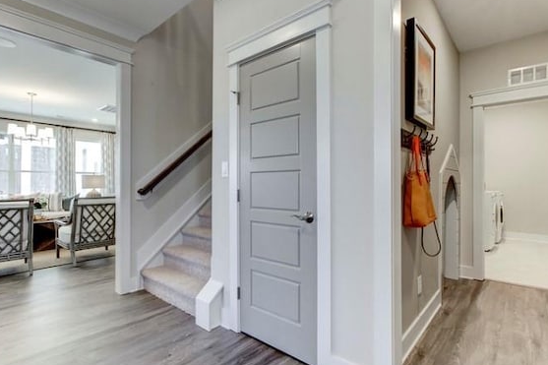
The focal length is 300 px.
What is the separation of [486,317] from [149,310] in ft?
9.49

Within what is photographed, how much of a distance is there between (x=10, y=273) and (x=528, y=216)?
843 cm

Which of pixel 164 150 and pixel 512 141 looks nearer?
pixel 164 150

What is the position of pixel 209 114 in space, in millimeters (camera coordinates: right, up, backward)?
(-831, 874, -3840)

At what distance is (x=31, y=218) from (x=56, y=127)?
4.50 meters

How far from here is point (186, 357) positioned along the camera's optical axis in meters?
1.92

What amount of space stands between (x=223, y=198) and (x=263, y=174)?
0.48m

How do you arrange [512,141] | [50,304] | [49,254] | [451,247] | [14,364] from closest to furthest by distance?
[14,364]
[50,304]
[451,247]
[49,254]
[512,141]

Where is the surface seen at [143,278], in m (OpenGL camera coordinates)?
(-1.35, -1.00, -3.13)

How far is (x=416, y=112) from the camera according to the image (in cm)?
201

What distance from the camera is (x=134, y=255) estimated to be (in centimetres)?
311

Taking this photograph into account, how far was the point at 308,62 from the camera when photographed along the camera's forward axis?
5.93ft

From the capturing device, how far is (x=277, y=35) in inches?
76.4

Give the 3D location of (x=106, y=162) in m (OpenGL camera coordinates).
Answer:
(-4.38, 0.52, -7.96)

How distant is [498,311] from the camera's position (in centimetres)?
257

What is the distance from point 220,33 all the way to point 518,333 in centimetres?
330

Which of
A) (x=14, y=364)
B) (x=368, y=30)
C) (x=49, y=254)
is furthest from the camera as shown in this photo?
(x=49, y=254)

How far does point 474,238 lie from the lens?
343 centimetres

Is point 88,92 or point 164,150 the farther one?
point 88,92

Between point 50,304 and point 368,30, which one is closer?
point 368,30

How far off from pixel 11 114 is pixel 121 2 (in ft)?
19.6

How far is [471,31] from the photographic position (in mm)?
3091

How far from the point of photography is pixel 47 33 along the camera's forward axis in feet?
8.41
